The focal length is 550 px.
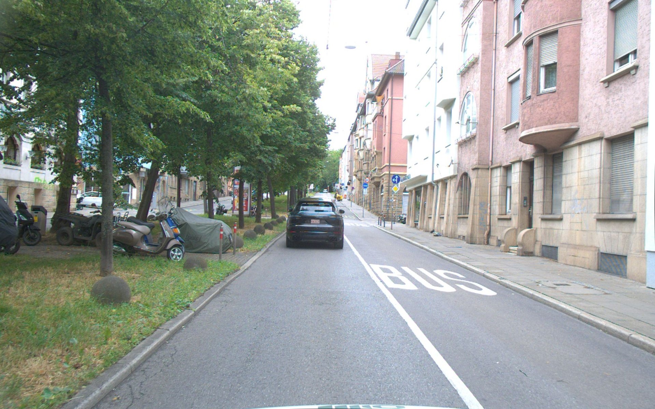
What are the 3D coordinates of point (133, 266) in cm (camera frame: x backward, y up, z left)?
(-1075, -121, 390)

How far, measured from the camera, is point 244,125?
635 inches

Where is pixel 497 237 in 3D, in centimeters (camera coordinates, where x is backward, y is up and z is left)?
(-2237, -139, -670)

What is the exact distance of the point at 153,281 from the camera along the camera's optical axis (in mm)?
8615

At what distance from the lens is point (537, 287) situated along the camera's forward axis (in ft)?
35.9

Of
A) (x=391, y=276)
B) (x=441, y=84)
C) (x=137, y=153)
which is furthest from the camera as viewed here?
(x=441, y=84)

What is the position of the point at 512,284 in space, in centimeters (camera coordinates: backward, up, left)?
(-1178, -171, -385)

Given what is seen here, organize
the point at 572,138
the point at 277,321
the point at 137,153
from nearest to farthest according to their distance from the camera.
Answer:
the point at 277,321 < the point at 137,153 < the point at 572,138

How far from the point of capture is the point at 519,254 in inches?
722

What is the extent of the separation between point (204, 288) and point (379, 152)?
53.2m

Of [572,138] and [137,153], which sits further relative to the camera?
[572,138]

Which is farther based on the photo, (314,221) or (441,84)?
(441,84)

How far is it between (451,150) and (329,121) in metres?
8.56

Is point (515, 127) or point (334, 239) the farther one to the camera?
point (515, 127)

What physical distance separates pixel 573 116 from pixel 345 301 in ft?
34.6

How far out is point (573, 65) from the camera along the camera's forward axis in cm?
1589

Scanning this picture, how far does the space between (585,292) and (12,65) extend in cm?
1141

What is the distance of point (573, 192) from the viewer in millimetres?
15903

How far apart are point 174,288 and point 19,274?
2436mm

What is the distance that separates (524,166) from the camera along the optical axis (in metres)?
20.1

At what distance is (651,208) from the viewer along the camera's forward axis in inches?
451

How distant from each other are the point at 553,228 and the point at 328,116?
1818 centimetres

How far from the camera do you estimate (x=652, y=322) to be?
25.9 feet
